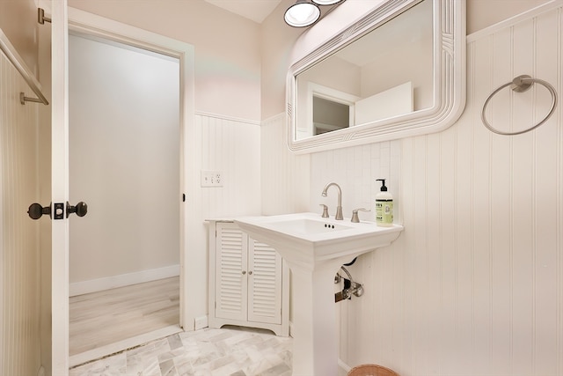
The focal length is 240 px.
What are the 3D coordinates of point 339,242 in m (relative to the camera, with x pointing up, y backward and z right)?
(-0.21, -0.90, 0.22)

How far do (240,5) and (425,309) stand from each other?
242 centimetres

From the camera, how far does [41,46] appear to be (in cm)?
141

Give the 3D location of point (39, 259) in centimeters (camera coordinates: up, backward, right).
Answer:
(-41, -138, -139)

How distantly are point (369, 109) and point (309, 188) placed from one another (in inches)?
25.0

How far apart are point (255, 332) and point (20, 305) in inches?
52.9

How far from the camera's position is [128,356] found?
154cm

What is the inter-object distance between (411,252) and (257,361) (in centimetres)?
116

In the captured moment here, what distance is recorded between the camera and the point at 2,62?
2.79 ft

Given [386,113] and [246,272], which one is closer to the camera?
[386,113]

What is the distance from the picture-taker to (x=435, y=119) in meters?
0.96

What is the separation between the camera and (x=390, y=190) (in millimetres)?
1158

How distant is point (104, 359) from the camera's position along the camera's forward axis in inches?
59.3

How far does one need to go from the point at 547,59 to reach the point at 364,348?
55.2 inches

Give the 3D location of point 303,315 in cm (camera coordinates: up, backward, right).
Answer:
(-57, -107, 10)

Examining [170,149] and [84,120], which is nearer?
[84,120]

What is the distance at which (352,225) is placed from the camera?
1.17 m

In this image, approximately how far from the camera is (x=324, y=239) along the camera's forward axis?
2.87ft

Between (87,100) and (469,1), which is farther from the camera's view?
(87,100)

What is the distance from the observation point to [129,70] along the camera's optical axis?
8.65 ft

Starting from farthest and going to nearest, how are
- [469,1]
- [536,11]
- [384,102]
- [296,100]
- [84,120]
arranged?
1. [84,120]
2. [296,100]
3. [384,102]
4. [469,1]
5. [536,11]

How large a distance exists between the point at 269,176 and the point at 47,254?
1524mm

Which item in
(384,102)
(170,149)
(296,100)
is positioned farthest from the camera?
(170,149)
